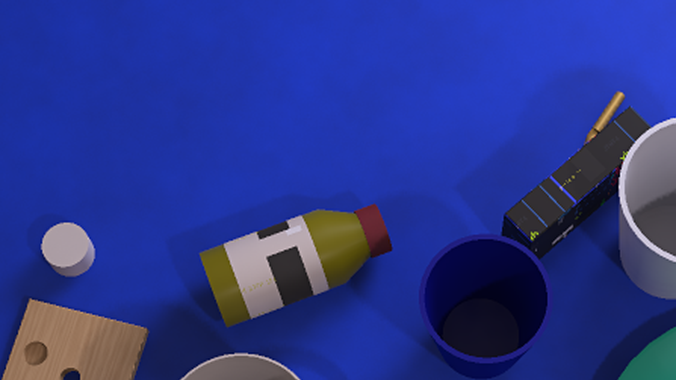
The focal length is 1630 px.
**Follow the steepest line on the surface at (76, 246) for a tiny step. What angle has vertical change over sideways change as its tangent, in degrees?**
0

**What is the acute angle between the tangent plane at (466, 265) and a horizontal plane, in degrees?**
82

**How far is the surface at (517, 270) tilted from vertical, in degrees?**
8

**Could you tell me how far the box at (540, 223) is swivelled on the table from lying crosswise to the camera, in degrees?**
41

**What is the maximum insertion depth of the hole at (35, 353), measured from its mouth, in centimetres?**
0.6

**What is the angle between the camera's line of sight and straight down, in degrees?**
20

